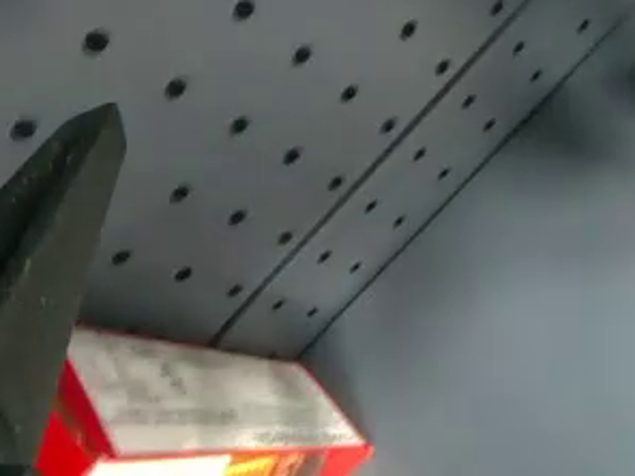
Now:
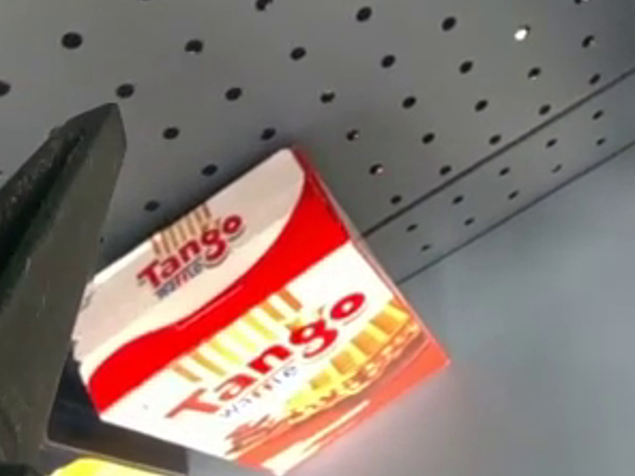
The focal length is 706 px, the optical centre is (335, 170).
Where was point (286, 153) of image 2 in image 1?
hidden
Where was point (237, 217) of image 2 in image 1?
out of view
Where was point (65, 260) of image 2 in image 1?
on the gripper
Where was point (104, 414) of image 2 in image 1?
out of view
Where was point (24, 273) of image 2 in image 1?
on the gripper
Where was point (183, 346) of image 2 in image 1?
out of view
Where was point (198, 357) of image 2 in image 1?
out of view
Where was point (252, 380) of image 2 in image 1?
out of view
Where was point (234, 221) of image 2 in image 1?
out of view
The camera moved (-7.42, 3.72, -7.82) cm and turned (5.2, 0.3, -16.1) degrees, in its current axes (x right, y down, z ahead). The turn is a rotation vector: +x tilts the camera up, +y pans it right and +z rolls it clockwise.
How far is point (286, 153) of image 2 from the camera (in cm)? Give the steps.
In image 1: hidden, so can't triangulate
Depth ~ 25.2 cm
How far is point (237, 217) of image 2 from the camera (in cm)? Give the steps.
In image 1: out of view, so can't triangulate
Depth ~ 24.2 cm
